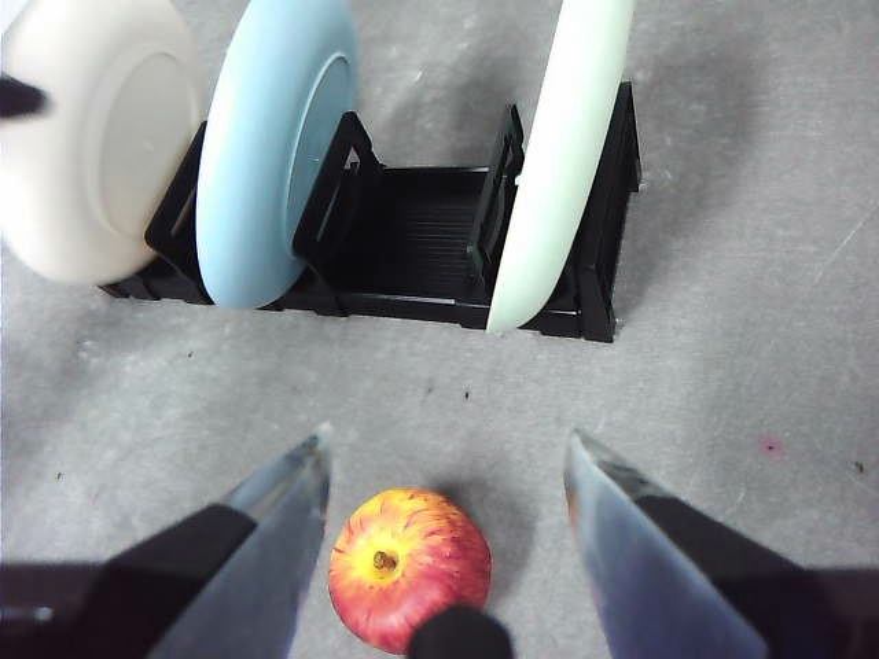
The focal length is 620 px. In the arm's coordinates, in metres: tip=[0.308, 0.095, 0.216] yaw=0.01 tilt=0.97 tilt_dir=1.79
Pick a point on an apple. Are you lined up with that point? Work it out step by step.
Apple: at (409, 556)
Spot straight below the gripper: (568, 602)
Gap right in the image: about -0.058 m
Gap up in the image: about 0.011 m
Image right, in the arm's axes = (cos(yaw), sin(yaw)) = (cos(0.01), sin(0.01)) = (1.000, 0.010)
Image up, in the arm's axes = (-sin(yaw), cos(yaw)) = (-0.010, 1.000)
Move = gap right * image right + gap up * image up = -0.058 * (1.000, 0.010) + 0.011 * (-0.010, 1.000) = (-0.058, 0.010) m
Target = tip + move = (0.308, 0.095) + (-0.058, 0.010) = (0.250, 0.105) m
Distance to move = sqrt((-0.058)^2 + 0.010^2) = 0.059 m
Lined up (within 0.02 m)? 0.059 >= 0.02, so no
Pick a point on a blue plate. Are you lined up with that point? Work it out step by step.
Blue plate: at (284, 92)
Spot straight below the gripper: (568, 602)
Gap right in the image: about -0.090 m
Gap up in the image: about 0.196 m
Image right, in the arm's axes = (cos(yaw), sin(yaw)) = (cos(0.01), sin(0.01)) = (1.000, 0.010)
Image up, in the arm's axes = (-sin(yaw), cos(yaw)) = (-0.010, 1.000)
Move = gap right * image right + gap up * image up = -0.090 * (1.000, 0.010) + 0.196 * (-0.010, 1.000) = (-0.092, 0.195) m
Target = tip + move = (0.308, 0.095) + (-0.092, 0.195) = (0.216, 0.290) m
Distance to move = sqrt((-0.092)^2 + 0.195^2) = 0.216 m
Lined up (within 0.02 m)? 0.216 >= 0.02, so no
